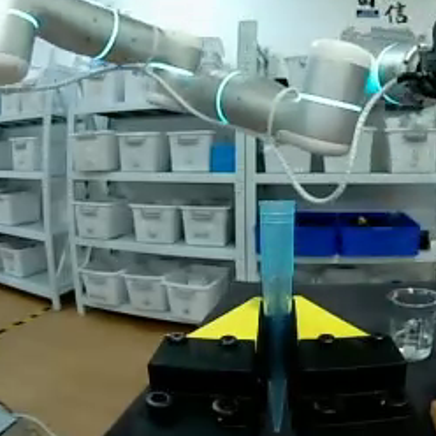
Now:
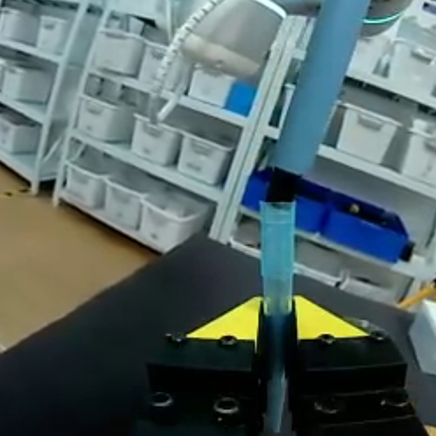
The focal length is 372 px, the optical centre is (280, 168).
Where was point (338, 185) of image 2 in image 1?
[340, 206]
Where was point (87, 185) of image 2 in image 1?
[106, 285]
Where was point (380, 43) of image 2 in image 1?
[331, 62]
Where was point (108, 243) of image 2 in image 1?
[144, 333]
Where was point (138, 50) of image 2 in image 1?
[112, 144]
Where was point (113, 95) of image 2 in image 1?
[102, 194]
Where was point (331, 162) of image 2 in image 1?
[325, 186]
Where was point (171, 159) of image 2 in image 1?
[177, 235]
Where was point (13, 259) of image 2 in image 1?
[61, 373]
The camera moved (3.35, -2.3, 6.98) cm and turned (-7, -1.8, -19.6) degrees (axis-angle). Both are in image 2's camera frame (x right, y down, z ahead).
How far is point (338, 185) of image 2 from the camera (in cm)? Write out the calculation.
Same point in image 1: (340, 206)
Lens distortion: small
Corrected for the turn = (340, 206) rotated by (7, 1.8, 19.6) degrees = (343, 181)
Parallax in x = 343 - 338 = 5 px, too small to triangulate
Estimated depth ~ 235.9 cm
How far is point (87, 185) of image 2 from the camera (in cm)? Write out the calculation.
Same point in image 1: (106, 285)
Lens distortion: too large to triangulate
Estimated depth ~ 204.7 cm
